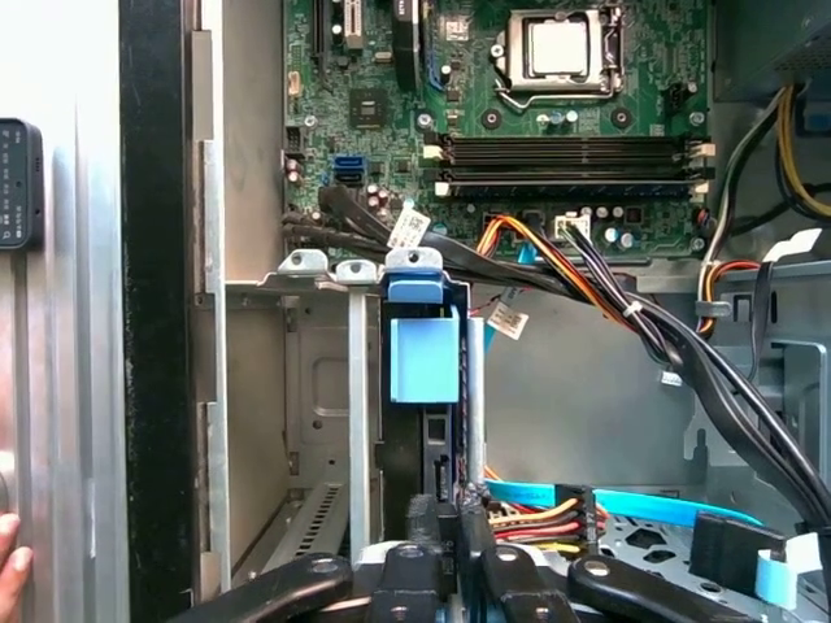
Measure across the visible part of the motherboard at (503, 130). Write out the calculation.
Actual span ≈ 24.0 cm
Edge pixels: (287, 130), (706, 130)
Apparent span = 706 − 287 = 419 px
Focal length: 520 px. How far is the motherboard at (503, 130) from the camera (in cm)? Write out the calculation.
Distance = focal length × actual span / apparent span = 520 × 24.0 / 419 = 29.8 cm
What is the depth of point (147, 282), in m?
0.14
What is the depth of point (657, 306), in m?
0.25
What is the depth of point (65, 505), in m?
0.32
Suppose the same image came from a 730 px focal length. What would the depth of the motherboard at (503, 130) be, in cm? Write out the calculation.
Distance = focal length × actual span / apparent span = 730 × 24.0 / 419 = 41.8 cm
